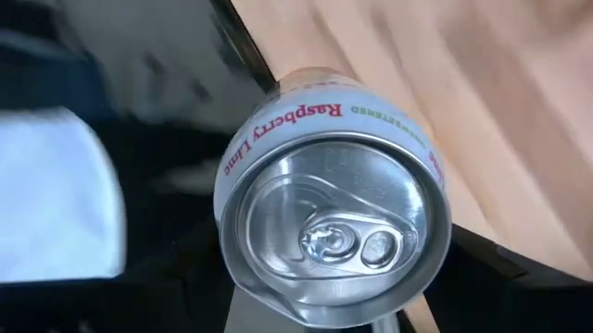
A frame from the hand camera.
**how about the surface at (353, 168), is it farther than 5cm from the camera**
yes

**please estimate depth for the surface at (547, 32)**
25.7cm

**I'd like the distance from the camera to the surface at (482, 59).**
28.1cm

